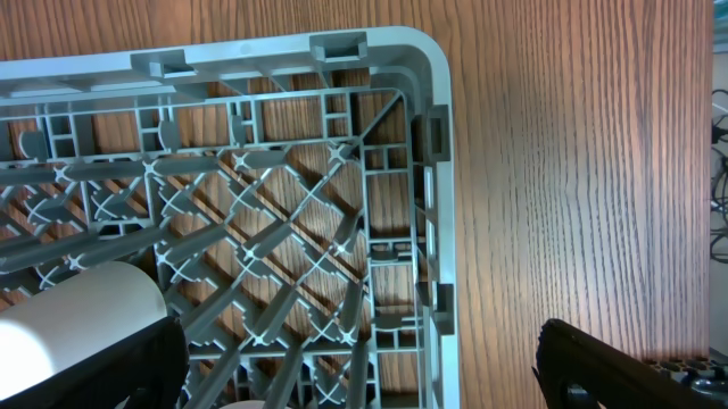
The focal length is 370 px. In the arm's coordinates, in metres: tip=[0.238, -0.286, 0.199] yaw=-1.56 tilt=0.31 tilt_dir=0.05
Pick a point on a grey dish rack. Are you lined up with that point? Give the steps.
Grey dish rack: pixel (148, 83)
Spot straight below the gripper: (364, 217)
Gap right in the picture ≈ -0.135 m
Gap up in the picture ≈ 0.092 m
Picture right, in the arm's axes = (cos(yaw), sin(yaw)) = (cos(-1.56), sin(-1.56)) = (0.011, -1.000)
Picture up, in the arm's axes = (-sin(yaw), cos(yaw)) = (1.000, 0.011)
Move = gap right × picture right + gap up × picture up = -0.135 × (0.011, -1.000) + 0.092 × (1.000, 0.011) = (0.091, 0.136) m
New position = tip + move = (0.238, -0.286) + (0.091, 0.136) = (0.329, -0.150) m
Length of the move = √(0.091² + 0.136²) = 0.164 m
Lined up (within 0.02 m)? 0.164 ≥ 0.02, so no
